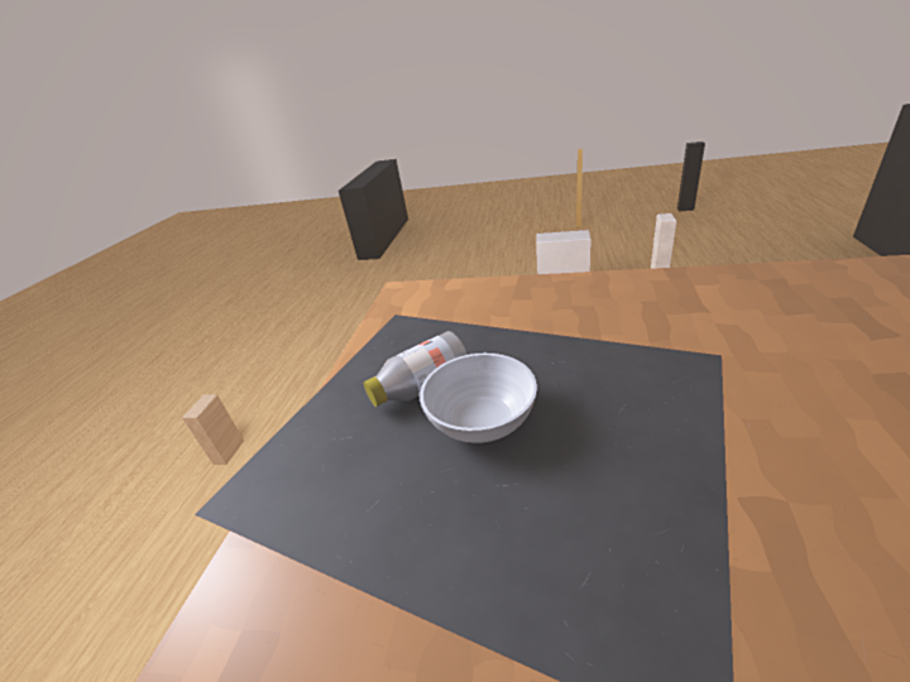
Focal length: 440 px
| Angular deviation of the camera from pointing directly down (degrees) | 56 |
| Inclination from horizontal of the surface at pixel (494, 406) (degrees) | 2 |
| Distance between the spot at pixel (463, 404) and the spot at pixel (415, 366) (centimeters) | 7 |
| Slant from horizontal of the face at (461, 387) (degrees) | 49 |
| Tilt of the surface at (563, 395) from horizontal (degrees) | 0 |
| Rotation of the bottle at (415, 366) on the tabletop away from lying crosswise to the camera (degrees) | 33 |
